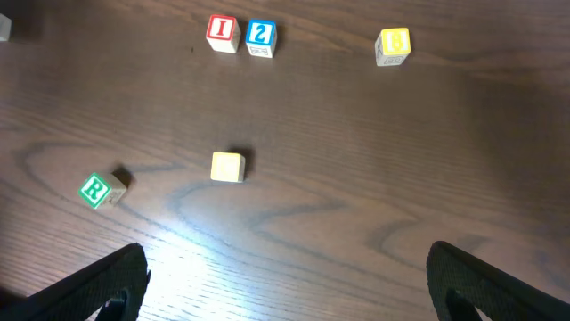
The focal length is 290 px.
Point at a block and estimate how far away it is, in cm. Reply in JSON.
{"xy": [393, 45], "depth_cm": 31.7}
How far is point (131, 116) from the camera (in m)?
0.357
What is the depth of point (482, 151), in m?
0.326
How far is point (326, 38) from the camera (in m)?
0.354
